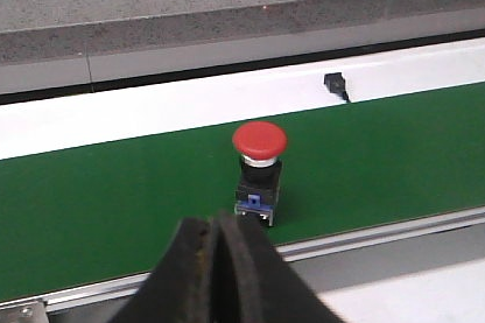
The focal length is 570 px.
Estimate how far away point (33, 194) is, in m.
0.467
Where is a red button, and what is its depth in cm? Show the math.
Location: (261, 140)
Opposite edges: (232, 141), (287, 141)
Size in pixels = 287 - 232 = 55 px
Real size ≈ 3.9 cm
Distance = focal length × real size / size in pixels = 570 × 3.9 / 55 = 40.4 cm
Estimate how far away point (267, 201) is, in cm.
41.3
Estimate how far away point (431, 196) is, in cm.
45.6
